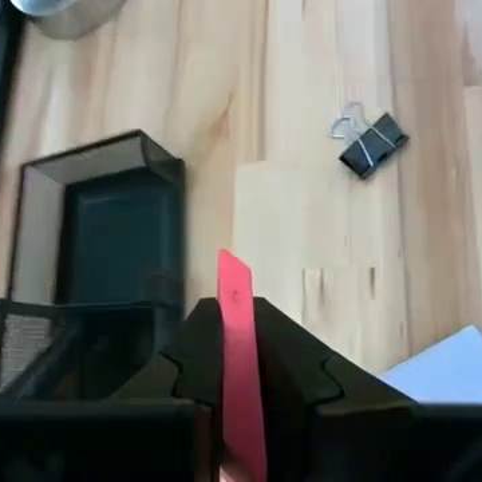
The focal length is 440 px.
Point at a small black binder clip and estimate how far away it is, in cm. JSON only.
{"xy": [376, 139], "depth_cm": 23.8}
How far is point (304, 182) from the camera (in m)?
0.26
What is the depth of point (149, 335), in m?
0.28
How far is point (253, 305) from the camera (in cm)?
10.1
